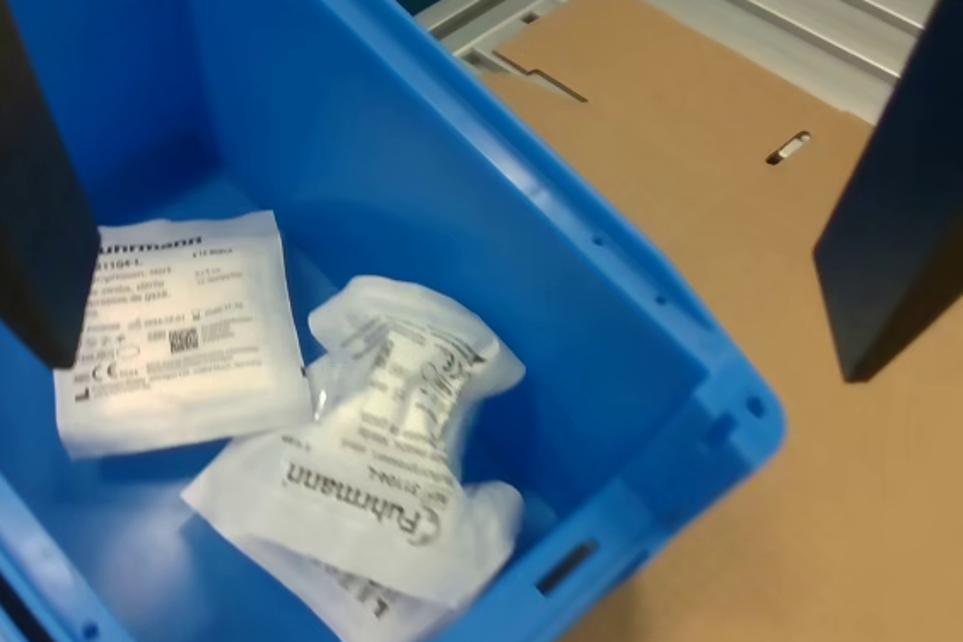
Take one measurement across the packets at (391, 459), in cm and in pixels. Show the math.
Actual size ≈ 7.9 cm
Edges: (321, 560), (486, 327)
Size in the image = sqrt((486 - 321)^2 + (560 - 327)^2) = 286 px
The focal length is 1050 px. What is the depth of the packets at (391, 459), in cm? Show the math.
Distance = focal length * actual size / size in the image = 1050 * 7.9 / 286 = 29.0 cm
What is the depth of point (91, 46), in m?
0.317
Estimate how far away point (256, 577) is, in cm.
31.4
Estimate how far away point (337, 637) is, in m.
0.306
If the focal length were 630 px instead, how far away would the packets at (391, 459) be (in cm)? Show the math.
Distance = focal length * actual size / size in the image = 630 * 7.9 / 286 = 17.4 cm
